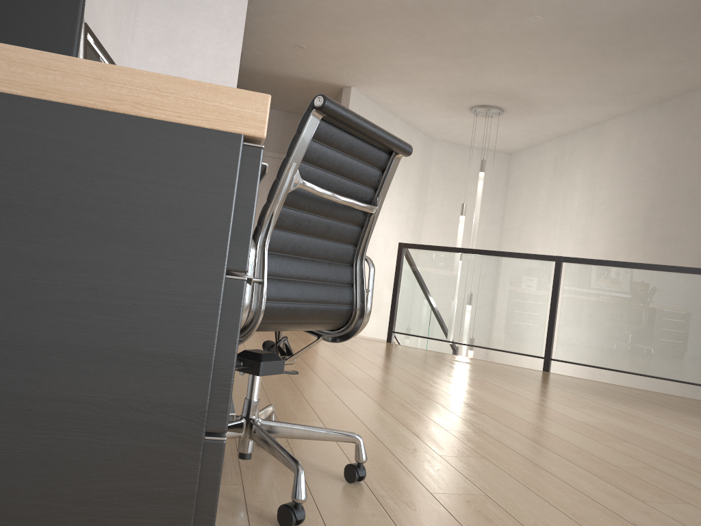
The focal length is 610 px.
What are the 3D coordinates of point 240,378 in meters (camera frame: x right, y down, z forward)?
(-0.57, 0.60, 3.16)

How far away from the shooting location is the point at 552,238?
7.57 metres

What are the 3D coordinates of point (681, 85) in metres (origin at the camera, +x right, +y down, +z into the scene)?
(3.01, -1.61, 5.51)

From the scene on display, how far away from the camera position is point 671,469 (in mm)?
2382

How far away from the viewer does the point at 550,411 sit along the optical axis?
130 inches

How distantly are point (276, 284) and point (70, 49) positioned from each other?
0.68 metres

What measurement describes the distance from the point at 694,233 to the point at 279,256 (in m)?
5.04

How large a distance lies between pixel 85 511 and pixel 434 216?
27.3 ft

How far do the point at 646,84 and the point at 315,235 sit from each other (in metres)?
5.14

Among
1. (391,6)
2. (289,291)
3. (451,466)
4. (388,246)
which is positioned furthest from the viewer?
(388,246)

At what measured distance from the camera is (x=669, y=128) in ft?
19.1

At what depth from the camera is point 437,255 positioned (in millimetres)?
5849

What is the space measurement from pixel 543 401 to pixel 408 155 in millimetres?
2416

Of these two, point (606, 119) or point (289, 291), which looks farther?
point (606, 119)

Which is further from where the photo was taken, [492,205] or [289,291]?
[492,205]

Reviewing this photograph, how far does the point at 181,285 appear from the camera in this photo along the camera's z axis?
21.8 inches

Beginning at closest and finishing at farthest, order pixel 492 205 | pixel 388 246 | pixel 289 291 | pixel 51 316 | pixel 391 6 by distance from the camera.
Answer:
pixel 51 316
pixel 289 291
pixel 391 6
pixel 388 246
pixel 492 205

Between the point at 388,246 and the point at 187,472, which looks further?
the point at 388,246

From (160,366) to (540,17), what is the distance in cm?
471

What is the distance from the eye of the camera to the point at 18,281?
522mm

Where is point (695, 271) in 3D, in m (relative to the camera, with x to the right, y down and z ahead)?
(2.66, 0.07, 4.69)

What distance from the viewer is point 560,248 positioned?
7.38 m

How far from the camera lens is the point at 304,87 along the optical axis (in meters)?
6.98
